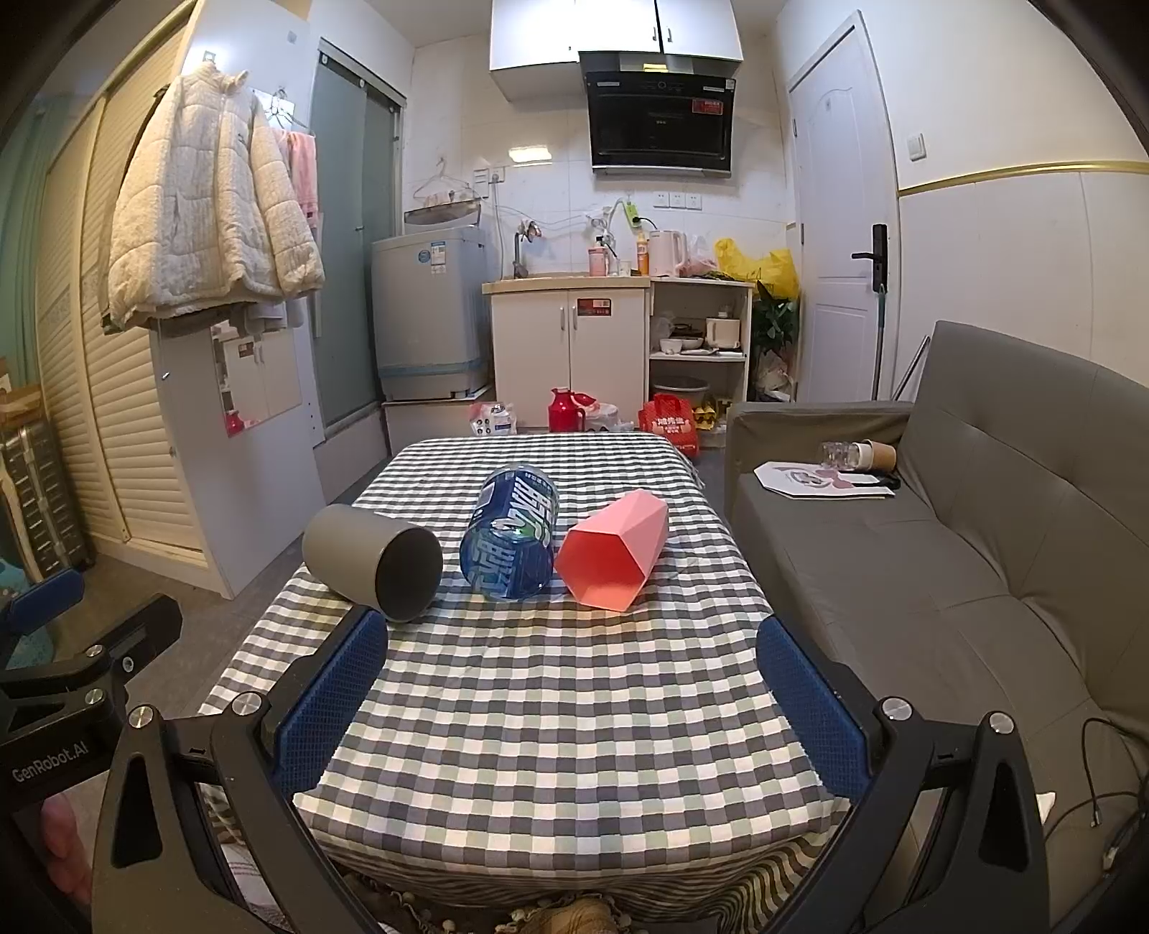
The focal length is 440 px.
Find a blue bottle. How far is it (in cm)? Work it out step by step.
Location: (508, 543)
Endpoints: (467, 528), (553, 535)
Apparent span = √((553 - 467)² + (535 - 528)²) = 86 px
Real span ≈ 6.0 cm
Depth = focal length × real span / apparent span = 440 × 6.0 / 86 = 30.7 cm
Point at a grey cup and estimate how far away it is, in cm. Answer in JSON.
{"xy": [365, 572], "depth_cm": 26.4}
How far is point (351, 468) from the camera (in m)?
1.80
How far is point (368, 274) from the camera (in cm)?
182.2
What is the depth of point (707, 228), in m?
1.98
